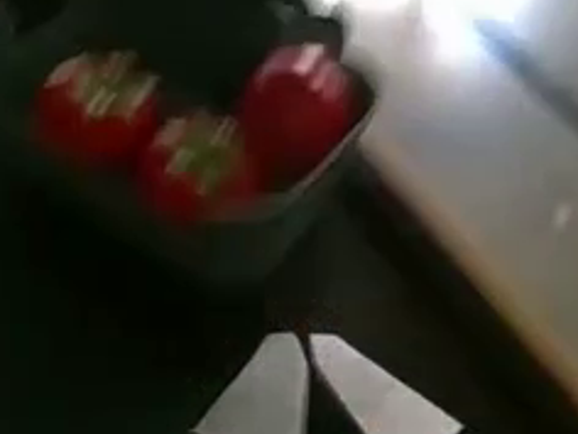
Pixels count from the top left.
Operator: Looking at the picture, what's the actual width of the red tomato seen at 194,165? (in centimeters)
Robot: 5.5
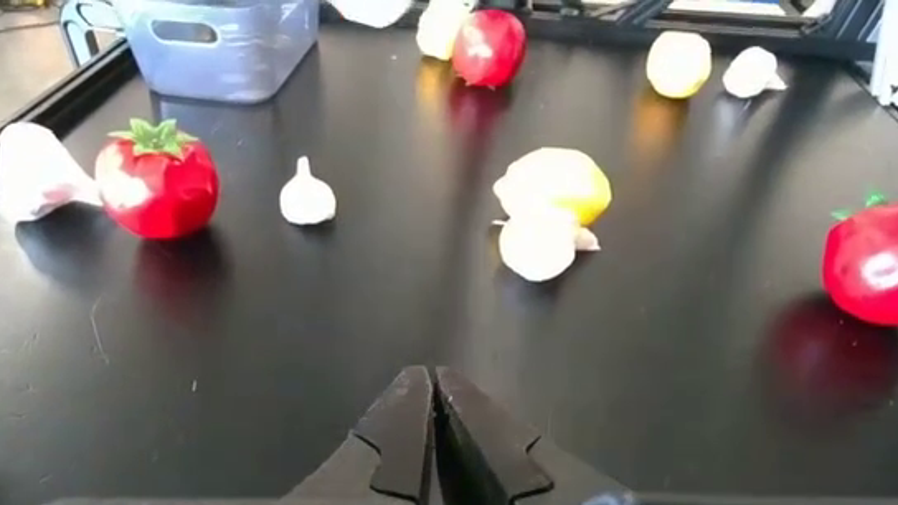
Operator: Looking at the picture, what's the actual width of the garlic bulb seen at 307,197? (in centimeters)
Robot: 3.4
